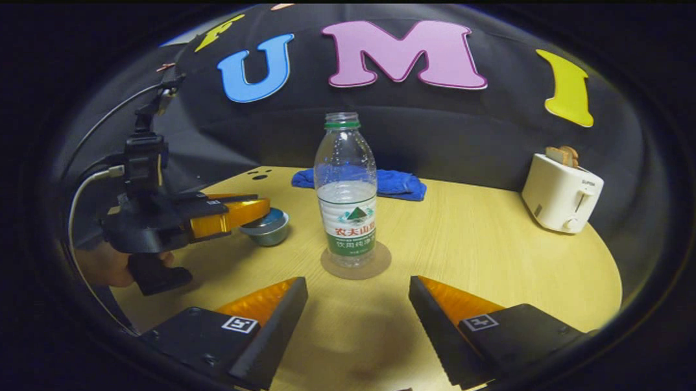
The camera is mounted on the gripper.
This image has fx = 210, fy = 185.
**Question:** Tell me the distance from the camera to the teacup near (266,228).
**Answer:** The teacup near (266,228) lies at roughly 11.0 in from the camera.

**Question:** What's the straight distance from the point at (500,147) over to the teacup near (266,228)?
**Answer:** The point at (500,147) and the teacup near (266,228) sit about 22.0 in from each other.

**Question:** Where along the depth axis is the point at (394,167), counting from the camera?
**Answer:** The point at (394,167) has a depth from the camera of 23.4 in.

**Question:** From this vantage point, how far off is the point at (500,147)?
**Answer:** Measured from the camera, the point at (500,147) is 17.1 in away.

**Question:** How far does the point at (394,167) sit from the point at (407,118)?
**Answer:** The 3D distance between the point at (407,118) and the point at (394,167) comes to 6.5 in.

